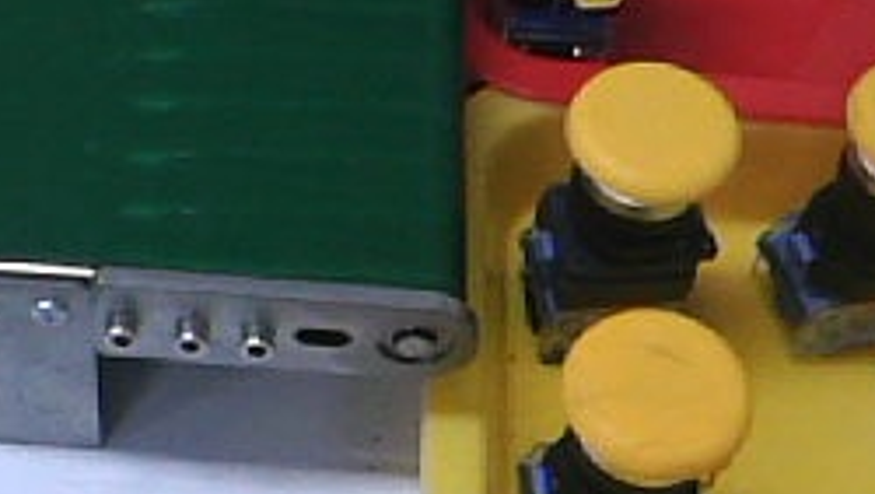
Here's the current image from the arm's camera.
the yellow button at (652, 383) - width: 4 centimetres
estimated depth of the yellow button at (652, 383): 34 centimetres
